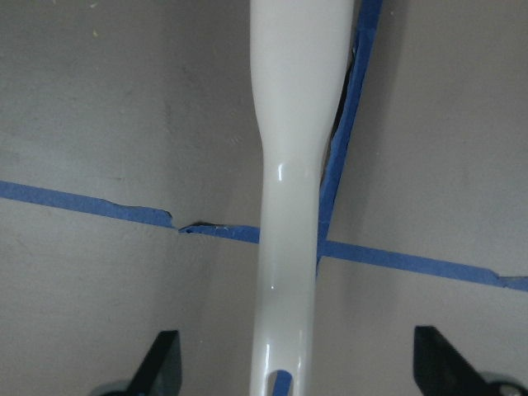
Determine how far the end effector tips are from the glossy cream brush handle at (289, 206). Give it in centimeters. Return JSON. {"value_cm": 5.7}
